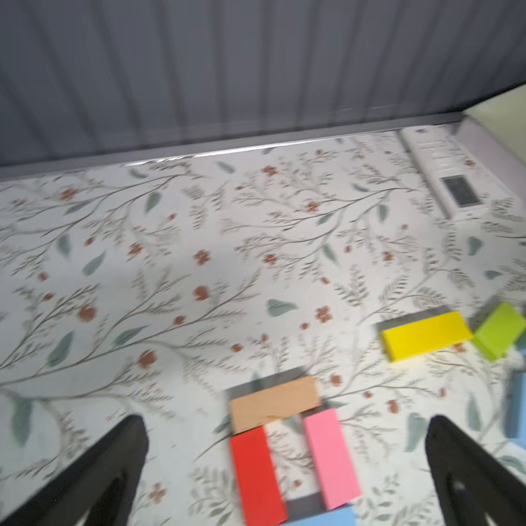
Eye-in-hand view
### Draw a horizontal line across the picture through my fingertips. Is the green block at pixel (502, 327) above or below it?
above

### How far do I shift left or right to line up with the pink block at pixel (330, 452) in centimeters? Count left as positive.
-3.7

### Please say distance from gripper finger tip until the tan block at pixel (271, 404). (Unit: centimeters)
16.5

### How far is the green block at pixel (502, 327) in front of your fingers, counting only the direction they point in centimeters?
18.1

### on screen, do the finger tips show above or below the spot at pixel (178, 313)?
below

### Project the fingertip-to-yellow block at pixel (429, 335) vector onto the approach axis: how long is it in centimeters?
16.8

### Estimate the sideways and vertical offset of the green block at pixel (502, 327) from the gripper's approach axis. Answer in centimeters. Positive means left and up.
(-22.6, -10.7)

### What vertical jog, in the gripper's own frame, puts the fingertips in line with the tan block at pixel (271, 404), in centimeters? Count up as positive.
-12.4

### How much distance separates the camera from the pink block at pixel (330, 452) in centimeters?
23.5

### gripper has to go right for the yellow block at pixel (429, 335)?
yep

